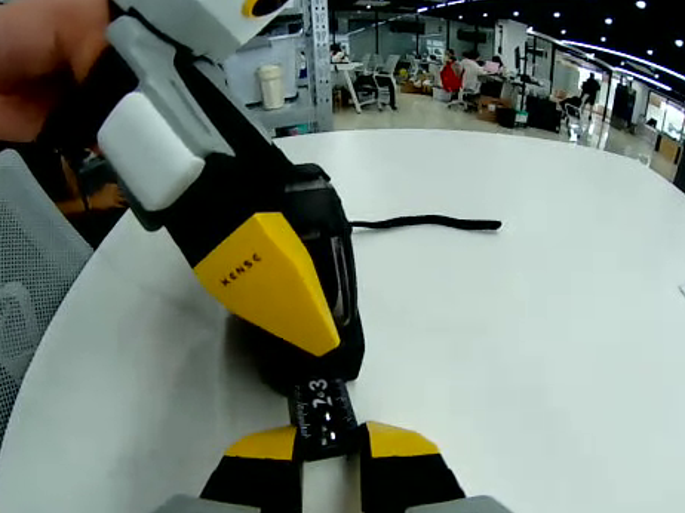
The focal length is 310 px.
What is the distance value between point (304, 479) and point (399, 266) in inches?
5.74

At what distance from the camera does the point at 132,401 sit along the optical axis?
127 mm

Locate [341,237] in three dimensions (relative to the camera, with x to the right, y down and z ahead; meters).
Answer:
(0.000, -0.007, 0.115)

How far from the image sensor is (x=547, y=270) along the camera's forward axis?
201 mm

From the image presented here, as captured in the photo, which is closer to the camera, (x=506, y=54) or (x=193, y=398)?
(x=193, y=398)

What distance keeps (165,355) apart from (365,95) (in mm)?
4727

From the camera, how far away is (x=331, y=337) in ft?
0.313

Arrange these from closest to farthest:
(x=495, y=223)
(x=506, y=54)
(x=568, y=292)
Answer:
1. (x=568, y=292)
2. (x=495, y=223)
3. (x=506, y=54)

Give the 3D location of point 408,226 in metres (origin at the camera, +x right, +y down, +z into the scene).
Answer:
(0.054, -0.025, 0.251)

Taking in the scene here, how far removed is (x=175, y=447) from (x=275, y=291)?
0.323 feet

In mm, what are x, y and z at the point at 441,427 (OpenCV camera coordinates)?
(44, 75, 119)

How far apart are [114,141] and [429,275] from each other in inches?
7.36

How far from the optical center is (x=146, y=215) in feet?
0.261

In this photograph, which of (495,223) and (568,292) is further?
(495,223)

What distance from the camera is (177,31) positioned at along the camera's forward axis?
0.084 metres

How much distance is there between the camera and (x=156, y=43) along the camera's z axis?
0.076 m

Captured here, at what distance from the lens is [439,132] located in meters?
0.498

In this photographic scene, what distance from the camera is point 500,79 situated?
12.093 feet

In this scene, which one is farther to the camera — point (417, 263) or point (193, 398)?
point (417, 263)

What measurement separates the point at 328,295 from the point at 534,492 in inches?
4.91

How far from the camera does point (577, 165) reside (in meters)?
0.420

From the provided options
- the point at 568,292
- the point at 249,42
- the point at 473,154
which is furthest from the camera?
the point at 249,42

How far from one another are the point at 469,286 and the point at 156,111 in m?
0.190
